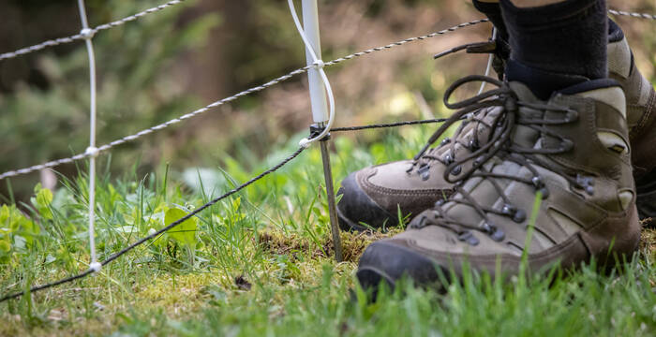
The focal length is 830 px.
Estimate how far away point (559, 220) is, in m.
0.767
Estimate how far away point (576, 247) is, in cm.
76.6
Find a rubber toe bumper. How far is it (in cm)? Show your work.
Pixel: (395, 265)
Edge pixels: (359, 263), (448, 272)
Size in the image = √((448 - 359)² + (272 - 263)²) = 89 px
Physical size ≈ 7.9 cm
Depth = focal length · physical size / size in the image = 830 · 7.9 / 89 = 73.7 cm
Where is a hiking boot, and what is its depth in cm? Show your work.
Pixel: (514, 182)
Edge pixels: (363, 285), (627, 128)
Size in the image = √((627 - 363)² + (285 - 128)²) = 307 px
Physical size ≈ 28.7 cm
Depth = focal length · physical size / size in the image = 830 · 28.7 / 307 = 77.6 cm
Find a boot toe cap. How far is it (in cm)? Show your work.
Pixel: (360, 207)
Edge pixels: (340, 187), (381, 226)
Size in the image = √((381 - 340)² + (226 - 187)²) = 57 px
Physical size ≈ 6.6 cm
Depth = focal length · physical size / size in the image = 830 · 6.6 / 57 = 96.1 cm
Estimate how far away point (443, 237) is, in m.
0.751
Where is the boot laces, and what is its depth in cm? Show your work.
Pixel: (501, 153)
Edge pixels: (456, 232), (533, 103)
Size in the image = √((533 - 456)² + (232 - 103)²) = 150 px
Physical size ≈ 14.4 cm
Depth = focal length · physical size / size in the image = 830 · 14.4 / 150 = 79.7 cm
